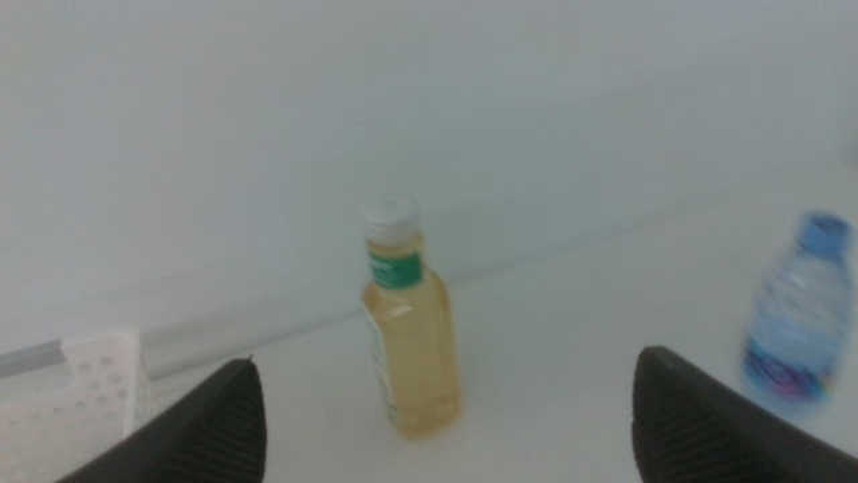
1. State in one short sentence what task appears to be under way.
A gripper seems to be approaching a bottle of pale yellow liquid, probably to pick it up.
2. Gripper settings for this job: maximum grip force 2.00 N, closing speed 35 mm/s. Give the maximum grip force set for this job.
2.00 N
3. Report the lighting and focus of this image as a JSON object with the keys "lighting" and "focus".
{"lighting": "dim", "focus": "blurry"}
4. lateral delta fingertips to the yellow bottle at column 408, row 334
1.9 cm left
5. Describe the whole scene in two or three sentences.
A bottle of pale yellow liquid with a white cap and a green neck band stands on a plain white surface in front of a pale wall. A clear plastic bottle with a blue cap stands to the right, and part of a white perforated basket shows at the left edge. Two dark gripper fingers reach in from the bottom of the view.
